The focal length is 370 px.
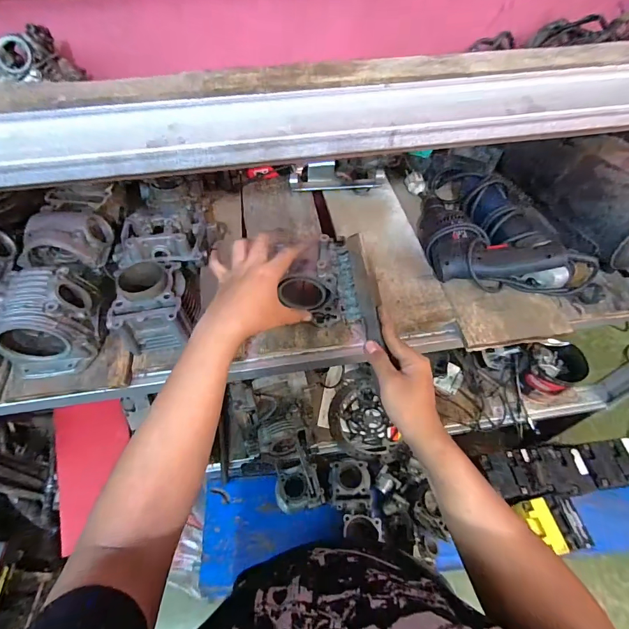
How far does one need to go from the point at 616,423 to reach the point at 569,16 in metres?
1.470

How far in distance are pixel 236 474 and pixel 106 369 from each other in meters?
0.590

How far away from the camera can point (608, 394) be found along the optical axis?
1147mm

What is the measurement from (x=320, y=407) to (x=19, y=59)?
99.5cm

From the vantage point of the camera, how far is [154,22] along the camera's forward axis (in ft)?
2.250

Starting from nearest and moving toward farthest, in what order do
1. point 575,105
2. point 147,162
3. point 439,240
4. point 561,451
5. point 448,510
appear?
point 147,162, point 575,105, point 448,510, point 439,240, point 561,451

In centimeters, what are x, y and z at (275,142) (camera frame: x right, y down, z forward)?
(-2.7, -11.6, 25.3)

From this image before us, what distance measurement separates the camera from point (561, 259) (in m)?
0.552

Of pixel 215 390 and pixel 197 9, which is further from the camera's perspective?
pixel 197 9

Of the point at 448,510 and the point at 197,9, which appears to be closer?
the point at 448,510

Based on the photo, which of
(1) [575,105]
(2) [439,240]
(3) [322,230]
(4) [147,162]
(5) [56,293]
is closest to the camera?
(4) [147,162]

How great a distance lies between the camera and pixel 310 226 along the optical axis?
741 millimetres

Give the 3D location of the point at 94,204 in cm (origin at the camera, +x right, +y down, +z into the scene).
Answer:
(-39.2, -19.6, 66.5)

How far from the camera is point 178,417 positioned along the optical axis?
1.235 ft

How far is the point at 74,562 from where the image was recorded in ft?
1.059

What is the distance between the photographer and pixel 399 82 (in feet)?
0.860

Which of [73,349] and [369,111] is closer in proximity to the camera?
[369,111]

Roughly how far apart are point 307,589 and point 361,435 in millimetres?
717

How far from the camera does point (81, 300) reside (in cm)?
53.2

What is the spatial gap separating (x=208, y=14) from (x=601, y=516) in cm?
136.4

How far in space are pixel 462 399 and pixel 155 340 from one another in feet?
2.875

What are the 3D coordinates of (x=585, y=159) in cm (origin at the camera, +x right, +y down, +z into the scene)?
(45.5, -26.0, 62.8)

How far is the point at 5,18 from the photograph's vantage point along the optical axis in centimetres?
66.7
